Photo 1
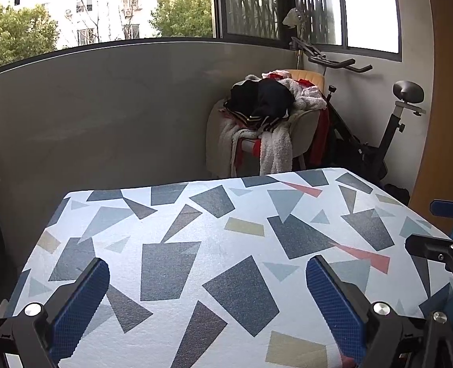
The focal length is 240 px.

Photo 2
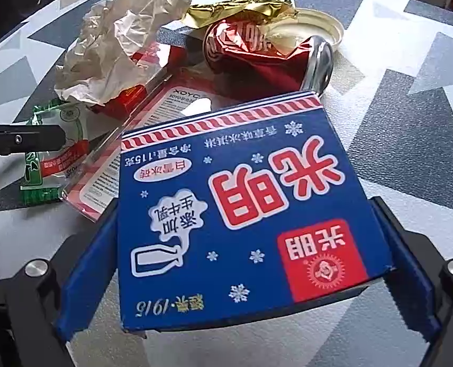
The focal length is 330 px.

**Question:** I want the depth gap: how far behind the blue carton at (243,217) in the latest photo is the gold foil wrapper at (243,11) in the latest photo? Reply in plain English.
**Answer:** Along the viewing axis, the gold foil wrapper at (243,11) in the latest photo lies beyond the blue carton at (243,217) in the latest photo by 0.14 metres.

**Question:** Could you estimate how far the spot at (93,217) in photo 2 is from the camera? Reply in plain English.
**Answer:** The spot at (93,217) in photo 2 sits 0.20 metres from the camera.

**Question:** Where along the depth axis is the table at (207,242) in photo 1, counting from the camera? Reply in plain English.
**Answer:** From where the picture was taken, the table at (207,242) in photo 1 is about 0.47 metres away.

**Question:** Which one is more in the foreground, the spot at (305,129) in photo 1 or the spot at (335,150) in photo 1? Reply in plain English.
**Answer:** Looking at the spot at (305,129) in photo 1 and the spot at (335,150) in photo 1, the camera sits closer to the spot at (305,129) in photo 1.

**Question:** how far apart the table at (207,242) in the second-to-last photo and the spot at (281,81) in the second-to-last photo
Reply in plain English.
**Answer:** The table at (207,242) in the second-to-last photo and the spot at (281,81) in the second-to-last photo are 1.07 metres apart.

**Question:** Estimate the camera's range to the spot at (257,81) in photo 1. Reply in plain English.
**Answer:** The spot at (257,81) in photo 1 sits 1.31 metres from the camera.

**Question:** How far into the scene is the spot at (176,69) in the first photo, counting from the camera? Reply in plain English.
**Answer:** The spot at (176,69) in the first photo is at a depth of 1.20 metres.

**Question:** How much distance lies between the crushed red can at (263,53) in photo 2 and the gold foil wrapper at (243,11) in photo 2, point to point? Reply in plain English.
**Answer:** The segment joining the crushed red can at (263,53) in photo 2 and the gold foil wrapper at (243,11) in photo 2 has a length of 0.05 metres.

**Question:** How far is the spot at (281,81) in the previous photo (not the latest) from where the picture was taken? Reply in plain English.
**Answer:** The spot at (281,81) in the previous photo (not the latest) lies at roughly 1.23 metres from the camera.

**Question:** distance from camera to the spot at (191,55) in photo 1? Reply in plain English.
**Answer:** The distance from the camera to the spot at (191,55) in photo 1 is 1.22 metres.

